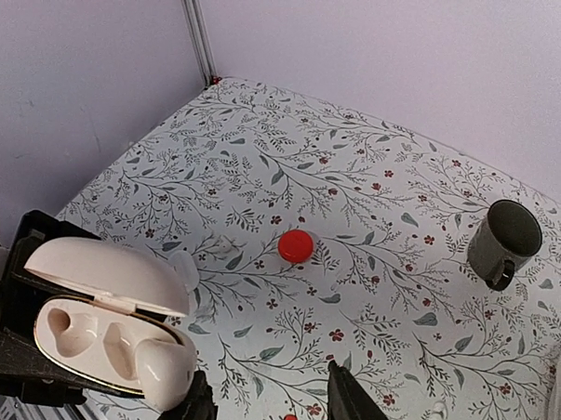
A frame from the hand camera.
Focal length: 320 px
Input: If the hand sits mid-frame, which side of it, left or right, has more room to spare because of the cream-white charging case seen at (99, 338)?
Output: right
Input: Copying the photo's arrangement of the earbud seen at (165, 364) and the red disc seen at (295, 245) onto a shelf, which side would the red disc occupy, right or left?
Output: right
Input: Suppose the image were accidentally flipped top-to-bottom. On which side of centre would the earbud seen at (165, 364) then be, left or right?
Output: left
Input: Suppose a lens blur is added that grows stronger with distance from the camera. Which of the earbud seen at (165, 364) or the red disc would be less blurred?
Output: the earbud
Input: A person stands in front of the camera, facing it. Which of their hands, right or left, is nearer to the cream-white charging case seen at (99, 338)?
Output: right
